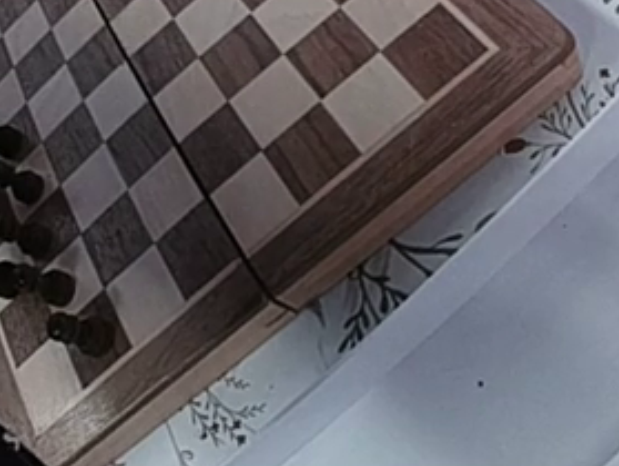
> Out of pixel <444, 296> and pixel <83, 365>, which is closer in?
Pixel <444, 296>, it seems.
> Kindly provide the distance between pixel <444, 296> and pixel <298, 67>.
About 11.0 centimeters, straight-line.
> How far apart, point to point, are pixel <549, 103> and pixel <533, 254>?
I get 5.7 centimeters.
> Please report the distance between the lens and pixel <402, 356>.
26.6 centimeters from the camera.
> How far does pixel <549, 103> lie from the point of view of this shot?
That's 26.8 centimeters.
